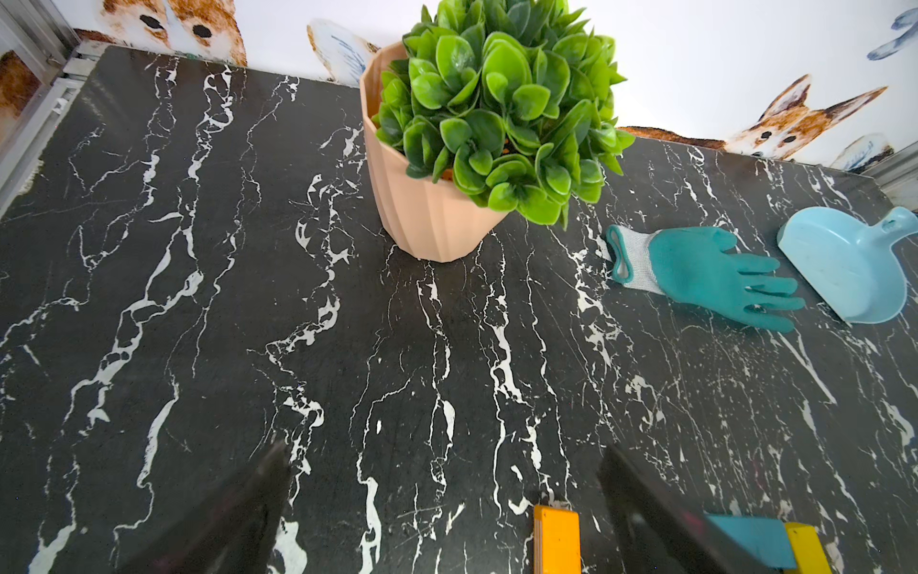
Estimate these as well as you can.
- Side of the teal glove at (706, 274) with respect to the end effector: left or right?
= right
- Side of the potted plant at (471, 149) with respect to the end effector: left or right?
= right
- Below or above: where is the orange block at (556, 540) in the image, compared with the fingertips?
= below
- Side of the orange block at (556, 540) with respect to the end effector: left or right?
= right
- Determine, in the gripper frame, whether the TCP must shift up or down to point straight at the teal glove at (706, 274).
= down
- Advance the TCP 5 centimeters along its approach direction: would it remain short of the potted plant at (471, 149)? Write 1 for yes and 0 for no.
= 1
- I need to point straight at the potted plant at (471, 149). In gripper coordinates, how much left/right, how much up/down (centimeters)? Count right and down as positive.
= 1.2, -6.9
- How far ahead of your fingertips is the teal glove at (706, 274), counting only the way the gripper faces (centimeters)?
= 23.8
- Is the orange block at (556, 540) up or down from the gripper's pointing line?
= down
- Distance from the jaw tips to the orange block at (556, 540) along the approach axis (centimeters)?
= 5.9
